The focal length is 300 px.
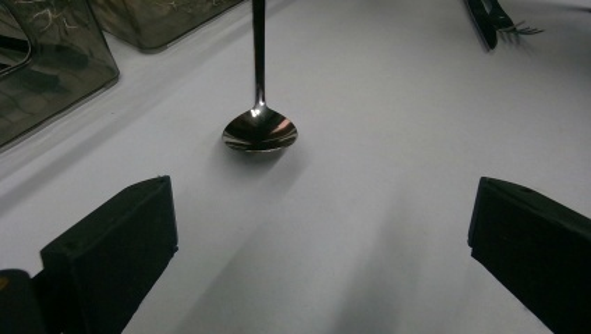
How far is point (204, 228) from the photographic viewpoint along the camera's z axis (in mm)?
130

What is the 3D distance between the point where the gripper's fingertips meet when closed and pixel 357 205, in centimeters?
3.7

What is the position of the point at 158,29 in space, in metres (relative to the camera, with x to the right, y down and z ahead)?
(-0.087, -0.087, 0.189)

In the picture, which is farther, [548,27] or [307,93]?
[548,27]

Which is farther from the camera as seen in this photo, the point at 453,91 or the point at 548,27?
the point at 548,27

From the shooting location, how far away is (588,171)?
0.169m

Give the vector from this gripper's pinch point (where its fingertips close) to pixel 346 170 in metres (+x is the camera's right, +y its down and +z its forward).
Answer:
(0.016, -0.006, 0.041)

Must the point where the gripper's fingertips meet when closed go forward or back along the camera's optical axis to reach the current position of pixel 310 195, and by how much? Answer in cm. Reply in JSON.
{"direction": "forward", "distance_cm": 3.1}

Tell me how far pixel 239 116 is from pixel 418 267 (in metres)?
0.119

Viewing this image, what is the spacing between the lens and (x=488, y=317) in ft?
0.386

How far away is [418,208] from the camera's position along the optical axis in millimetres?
145

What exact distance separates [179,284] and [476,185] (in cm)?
14.9

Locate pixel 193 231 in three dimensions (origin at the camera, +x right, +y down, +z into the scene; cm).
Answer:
(-4.4, 2.7, 12.8)

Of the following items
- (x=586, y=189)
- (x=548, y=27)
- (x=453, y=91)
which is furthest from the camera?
(x=548, y=27)

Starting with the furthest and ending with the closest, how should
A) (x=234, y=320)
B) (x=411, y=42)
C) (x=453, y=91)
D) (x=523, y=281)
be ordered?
(x=411, y=42) → (x=453, y=91) → (x=234, y=320) → (x=523, y=281)

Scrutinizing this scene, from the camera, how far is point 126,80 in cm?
18.1

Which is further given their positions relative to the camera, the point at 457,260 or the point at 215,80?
the point at 215,80

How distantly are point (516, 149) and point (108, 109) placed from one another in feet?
0.765

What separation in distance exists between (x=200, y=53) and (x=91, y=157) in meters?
0.098

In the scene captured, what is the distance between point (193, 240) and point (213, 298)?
0.085ft

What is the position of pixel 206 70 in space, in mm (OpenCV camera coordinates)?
(-57, -62, 193)

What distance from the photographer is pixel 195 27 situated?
0.708ft

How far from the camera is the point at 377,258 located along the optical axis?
0.128 meters

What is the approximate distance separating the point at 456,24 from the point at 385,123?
0.506 feet

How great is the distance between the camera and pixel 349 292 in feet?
0.390

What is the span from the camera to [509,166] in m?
0.166

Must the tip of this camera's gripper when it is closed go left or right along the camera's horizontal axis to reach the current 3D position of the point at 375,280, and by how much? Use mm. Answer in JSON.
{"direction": "right", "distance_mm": 23}
